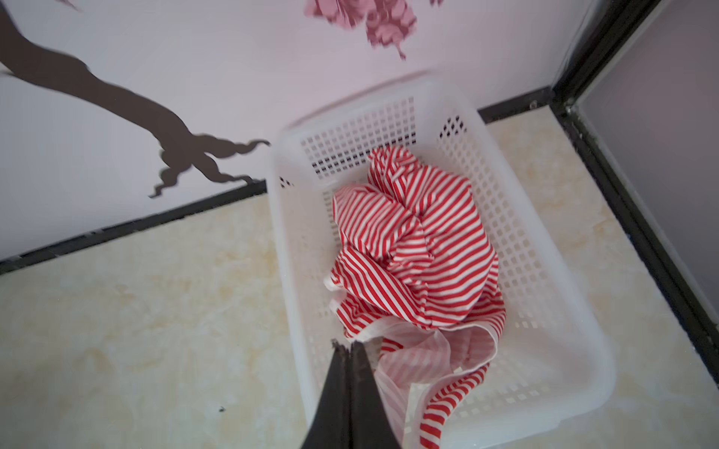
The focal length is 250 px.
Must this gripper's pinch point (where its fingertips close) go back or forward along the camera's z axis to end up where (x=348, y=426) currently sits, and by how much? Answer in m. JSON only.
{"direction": "back", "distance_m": 0.031}

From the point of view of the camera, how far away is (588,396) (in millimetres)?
200

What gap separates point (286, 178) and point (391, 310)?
0.691 feet

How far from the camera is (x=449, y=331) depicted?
0.955 feet

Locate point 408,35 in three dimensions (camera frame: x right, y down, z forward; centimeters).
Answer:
(7.2, -21.6, 31.9)

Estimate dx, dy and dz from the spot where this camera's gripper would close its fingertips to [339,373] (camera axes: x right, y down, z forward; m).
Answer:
(-0.004, -0.004, -0.015)

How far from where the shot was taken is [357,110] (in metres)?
0.34

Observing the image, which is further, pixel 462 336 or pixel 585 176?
pixel 585 176

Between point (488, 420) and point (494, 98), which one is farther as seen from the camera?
point (494, 98)

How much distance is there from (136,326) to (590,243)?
0.68 m

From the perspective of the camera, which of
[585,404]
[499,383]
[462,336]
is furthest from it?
[462,336]

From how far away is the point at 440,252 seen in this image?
0.29 m

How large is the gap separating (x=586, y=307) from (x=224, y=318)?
1.439 feet

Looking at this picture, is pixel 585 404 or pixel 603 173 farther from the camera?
pixel 603 173

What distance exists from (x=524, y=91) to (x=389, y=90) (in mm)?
271

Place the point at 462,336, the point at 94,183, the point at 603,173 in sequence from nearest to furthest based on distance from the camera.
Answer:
1. the point at 462,336
2. the point at 603,173
3. the point at 94,183

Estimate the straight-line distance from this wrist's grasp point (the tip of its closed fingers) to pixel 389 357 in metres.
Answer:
0.19

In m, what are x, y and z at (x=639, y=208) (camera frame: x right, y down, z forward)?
(0.418, -0.012, 0.364)

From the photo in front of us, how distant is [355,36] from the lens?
0.31 m

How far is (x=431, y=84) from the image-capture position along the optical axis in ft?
1.09

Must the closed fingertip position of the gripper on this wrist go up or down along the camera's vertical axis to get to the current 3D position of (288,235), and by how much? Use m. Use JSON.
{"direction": "up", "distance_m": 0.031}

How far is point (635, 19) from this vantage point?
314mm

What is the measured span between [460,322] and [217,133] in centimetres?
40.7

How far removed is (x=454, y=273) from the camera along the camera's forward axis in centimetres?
28.3

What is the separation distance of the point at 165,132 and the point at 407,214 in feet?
1.17

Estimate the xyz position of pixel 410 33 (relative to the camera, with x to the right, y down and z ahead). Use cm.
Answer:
(7.4, -21.7, 31.8)

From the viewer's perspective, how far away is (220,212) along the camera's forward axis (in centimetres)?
44.9
